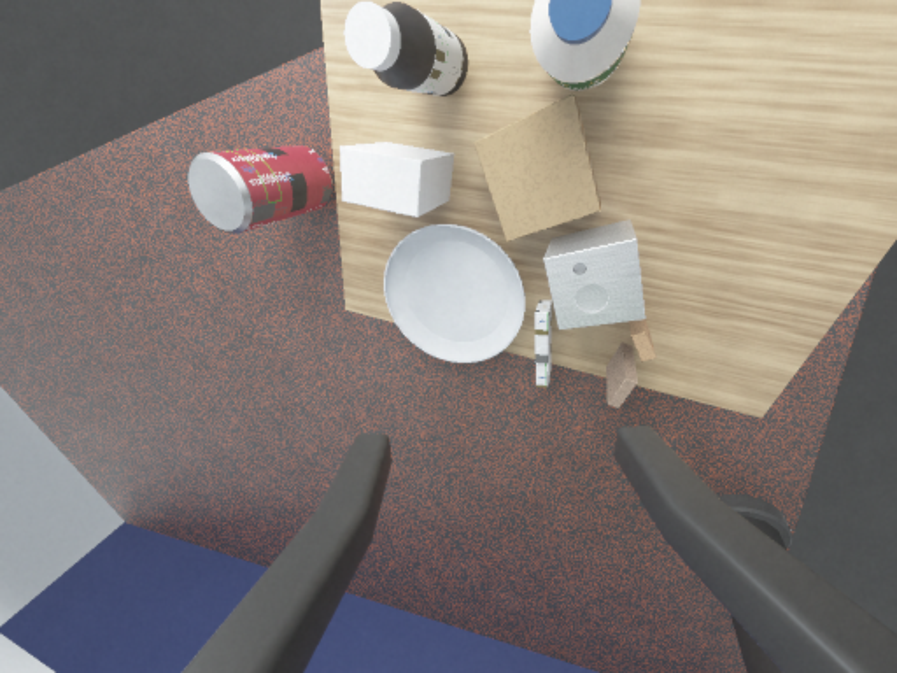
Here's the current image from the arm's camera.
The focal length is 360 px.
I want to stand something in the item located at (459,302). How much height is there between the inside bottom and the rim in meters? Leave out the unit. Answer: 0.015
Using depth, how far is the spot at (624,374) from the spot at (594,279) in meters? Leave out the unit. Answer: 0.099
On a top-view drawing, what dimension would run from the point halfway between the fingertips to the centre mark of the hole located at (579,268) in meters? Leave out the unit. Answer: 0.027
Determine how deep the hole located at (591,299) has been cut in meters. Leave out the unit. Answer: 0.004
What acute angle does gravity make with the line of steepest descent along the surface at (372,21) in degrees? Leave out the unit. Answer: 90
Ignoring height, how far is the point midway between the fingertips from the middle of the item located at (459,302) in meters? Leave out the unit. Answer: 0.141
